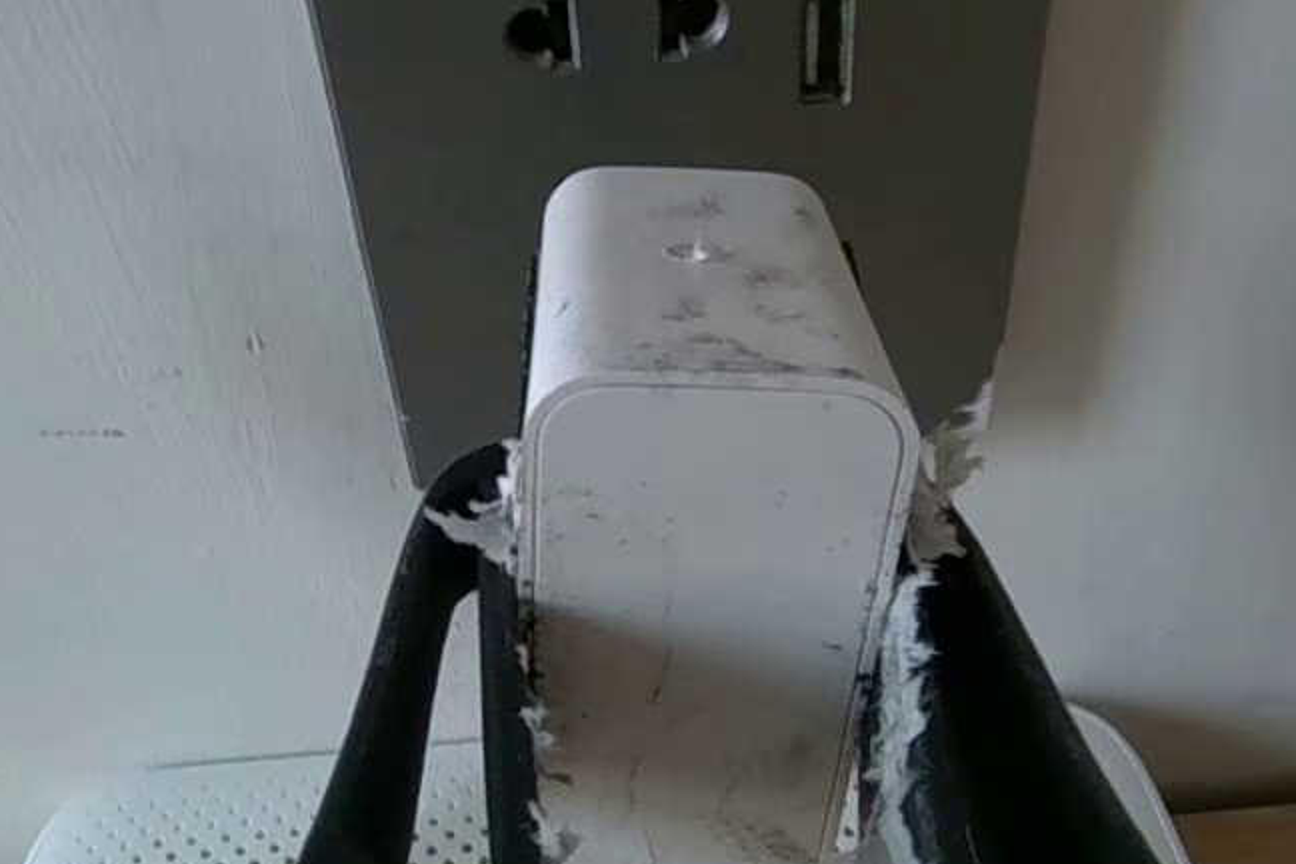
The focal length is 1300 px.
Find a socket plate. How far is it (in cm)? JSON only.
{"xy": [409, 109], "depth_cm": 15.6}
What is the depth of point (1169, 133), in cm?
17.6
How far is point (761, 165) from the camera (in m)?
0.165
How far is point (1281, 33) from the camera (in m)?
0.169
